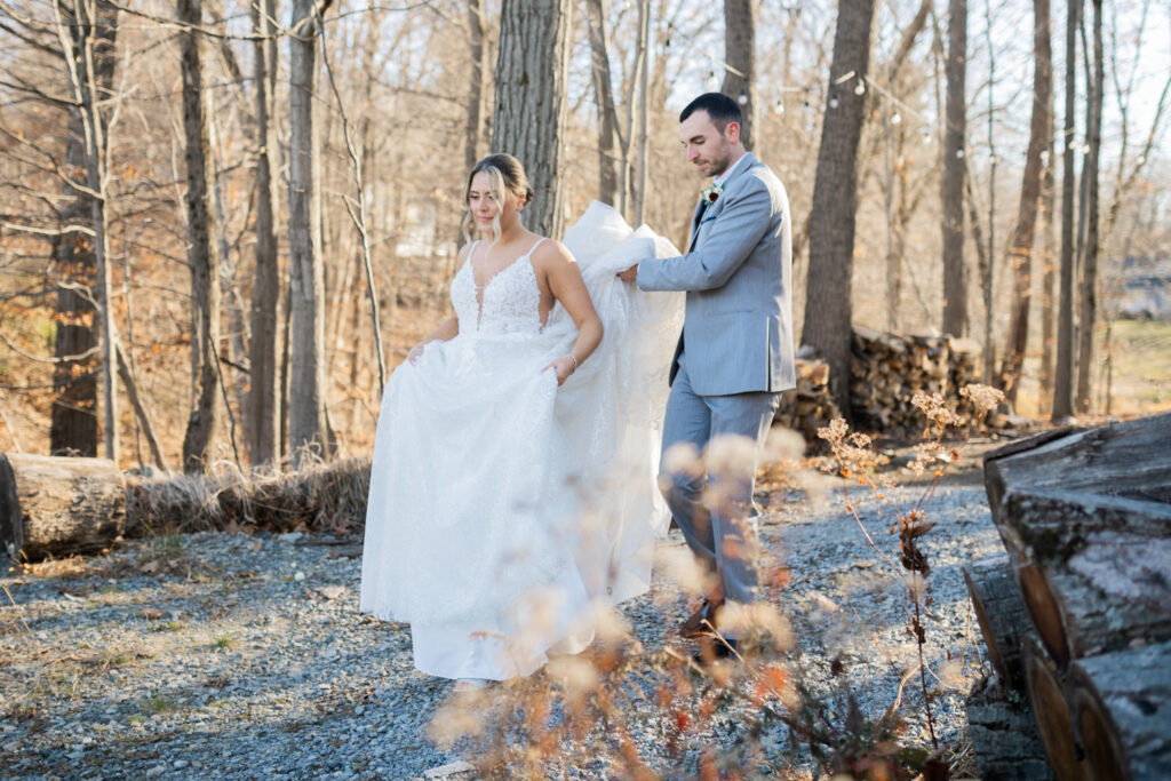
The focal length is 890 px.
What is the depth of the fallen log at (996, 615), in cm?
220.1
